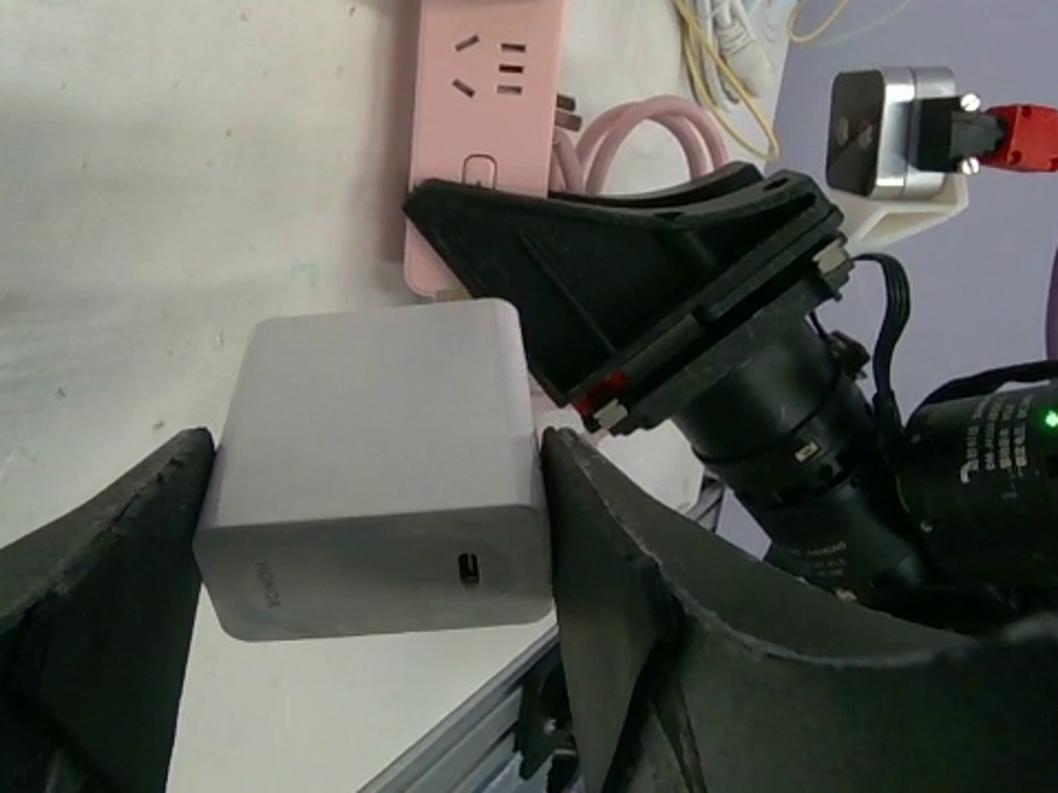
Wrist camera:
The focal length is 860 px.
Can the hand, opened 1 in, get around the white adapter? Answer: No.
